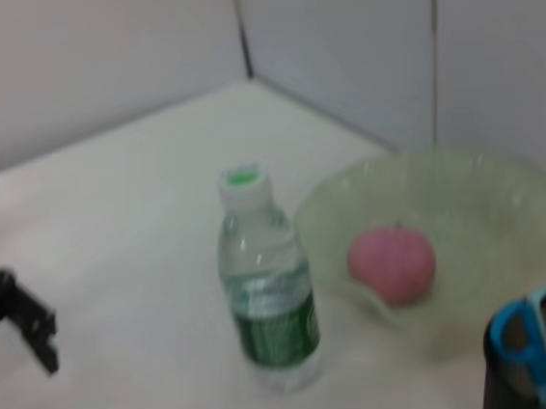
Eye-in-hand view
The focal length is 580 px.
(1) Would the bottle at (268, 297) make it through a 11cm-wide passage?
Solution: yep
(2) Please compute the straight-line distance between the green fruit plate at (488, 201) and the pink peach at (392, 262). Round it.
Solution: around 13cm
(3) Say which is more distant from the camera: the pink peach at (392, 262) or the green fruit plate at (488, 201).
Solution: the green fruit plate
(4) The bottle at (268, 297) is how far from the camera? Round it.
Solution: around 37cm
